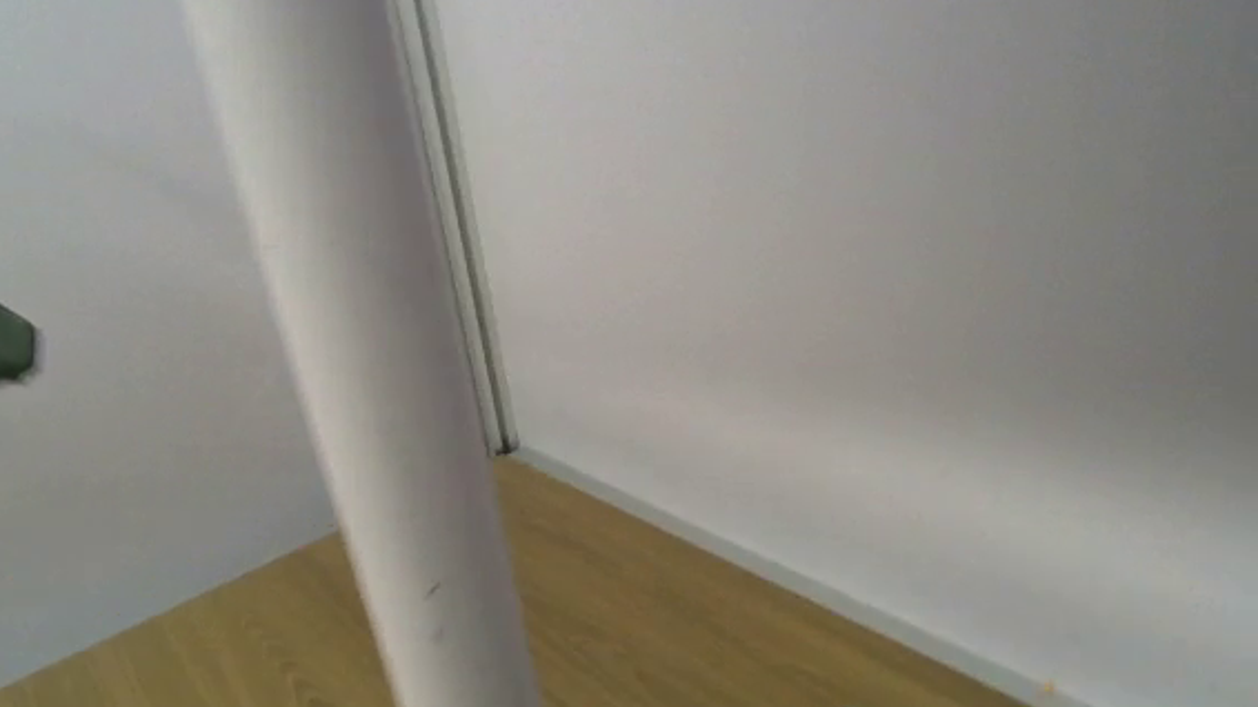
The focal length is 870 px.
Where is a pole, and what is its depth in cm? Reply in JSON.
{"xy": [287, 16], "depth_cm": 7.7}
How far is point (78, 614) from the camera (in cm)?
70.9
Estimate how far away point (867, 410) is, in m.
0.527
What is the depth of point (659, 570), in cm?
63.8
